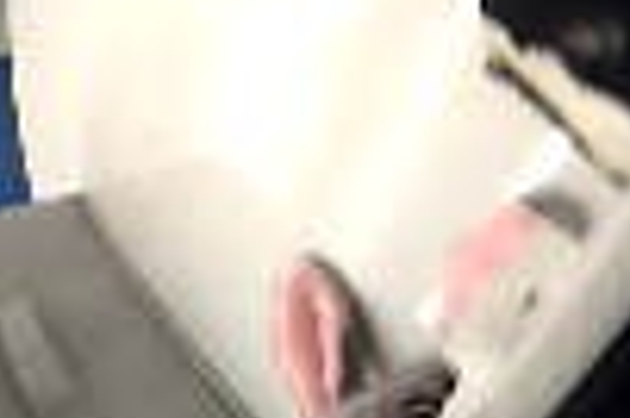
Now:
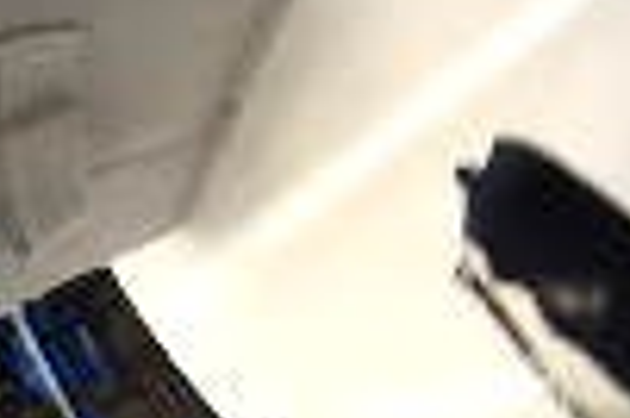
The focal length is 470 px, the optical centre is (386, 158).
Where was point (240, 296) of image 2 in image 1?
out of view
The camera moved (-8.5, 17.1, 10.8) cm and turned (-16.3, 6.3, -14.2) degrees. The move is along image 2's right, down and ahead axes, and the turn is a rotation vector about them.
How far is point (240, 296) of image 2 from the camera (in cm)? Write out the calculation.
Same point in image 1: out of view, so can't triangulate
Estimated depth ≈ 27.7 cm
